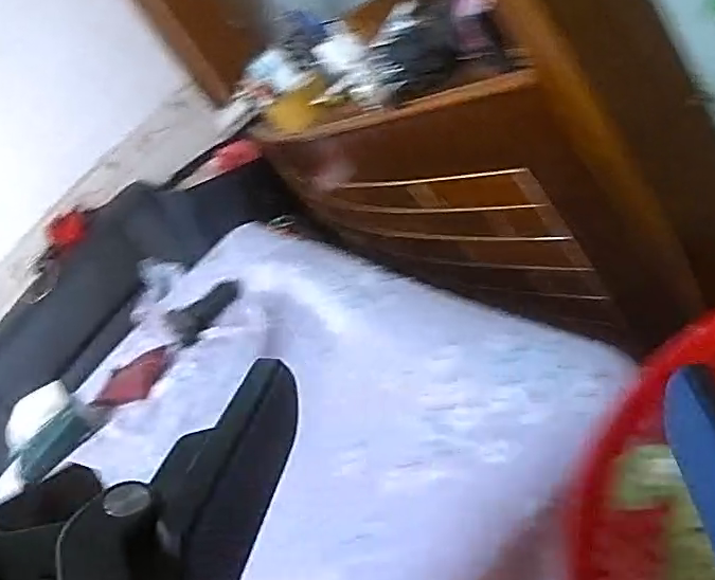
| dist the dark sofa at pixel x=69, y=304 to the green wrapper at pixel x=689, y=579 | 186cm |
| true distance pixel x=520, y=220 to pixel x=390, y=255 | 44cm |
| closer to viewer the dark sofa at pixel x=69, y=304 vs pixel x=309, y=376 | Pixel x=309, y=376 |
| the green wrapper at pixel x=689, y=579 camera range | 24cm |
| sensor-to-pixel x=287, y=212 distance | 174cm |
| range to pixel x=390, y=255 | 119cm |
